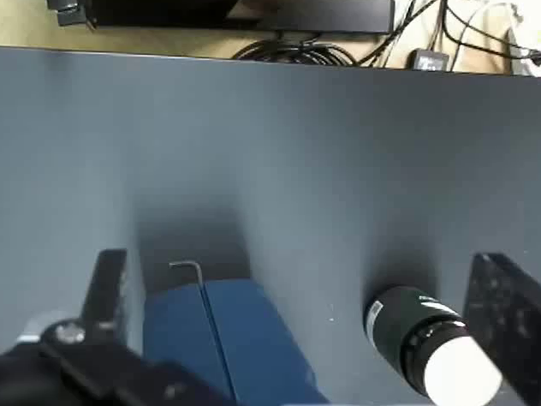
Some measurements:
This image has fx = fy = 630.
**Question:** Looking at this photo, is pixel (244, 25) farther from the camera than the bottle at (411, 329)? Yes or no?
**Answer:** Yes.

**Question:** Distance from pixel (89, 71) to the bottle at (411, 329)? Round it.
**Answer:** Around 32 cm.

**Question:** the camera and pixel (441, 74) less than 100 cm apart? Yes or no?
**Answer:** Yes.

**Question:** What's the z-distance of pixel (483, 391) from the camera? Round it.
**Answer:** Approximately 45 cm.

